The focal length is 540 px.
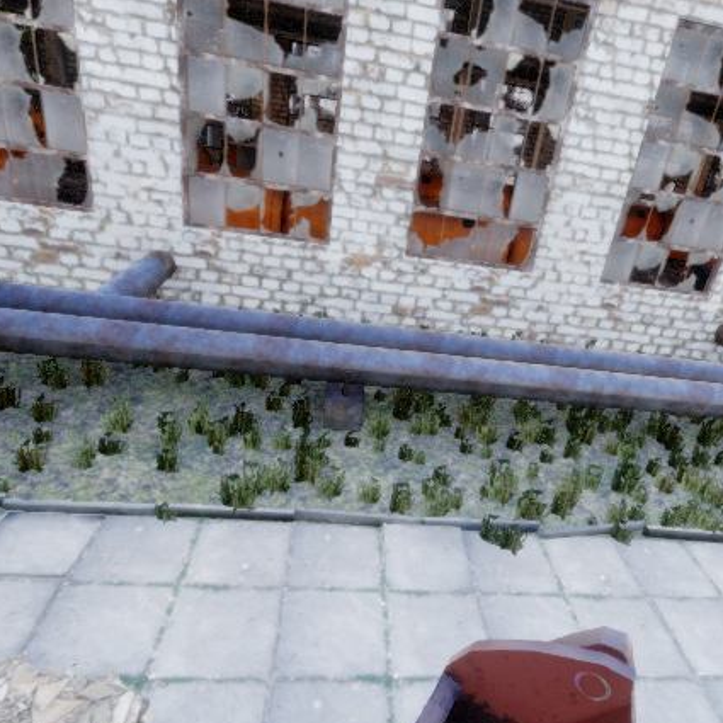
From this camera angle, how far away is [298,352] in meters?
7.93

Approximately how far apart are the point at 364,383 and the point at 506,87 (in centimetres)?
4433

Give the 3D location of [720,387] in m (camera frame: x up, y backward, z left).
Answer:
(-0.43, -8.35, -5.96)

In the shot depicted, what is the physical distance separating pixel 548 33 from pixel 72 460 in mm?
28275

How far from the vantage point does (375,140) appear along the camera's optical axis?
10.9 m

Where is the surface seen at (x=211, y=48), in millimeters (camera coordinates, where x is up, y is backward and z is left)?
(14447, -27404, 6722)

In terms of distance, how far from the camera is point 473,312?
12294 millimetres

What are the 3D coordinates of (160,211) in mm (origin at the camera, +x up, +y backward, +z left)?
(2888, -11488, 3847)

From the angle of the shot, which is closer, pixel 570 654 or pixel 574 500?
pixel 570 654

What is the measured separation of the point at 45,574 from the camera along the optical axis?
5.35m

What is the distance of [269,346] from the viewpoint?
7929 mm

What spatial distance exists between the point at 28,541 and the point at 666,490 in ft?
26.5

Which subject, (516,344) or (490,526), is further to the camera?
(516,344)

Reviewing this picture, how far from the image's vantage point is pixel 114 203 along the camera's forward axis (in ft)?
37.5

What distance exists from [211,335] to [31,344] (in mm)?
2254

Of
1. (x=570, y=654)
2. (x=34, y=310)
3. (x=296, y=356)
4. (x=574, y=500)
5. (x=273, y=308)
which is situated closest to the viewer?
(x=570, y=654)

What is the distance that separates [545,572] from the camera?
590 centimetres

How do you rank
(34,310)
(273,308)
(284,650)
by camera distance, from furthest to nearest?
(273,308) > (34,310) > (284,650)

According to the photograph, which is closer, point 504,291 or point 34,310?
point 34,310

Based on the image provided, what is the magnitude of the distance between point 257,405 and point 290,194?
24.2 ft

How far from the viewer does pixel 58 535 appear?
589 centimetres

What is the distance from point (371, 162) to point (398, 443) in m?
5.91

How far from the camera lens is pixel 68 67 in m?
27.0
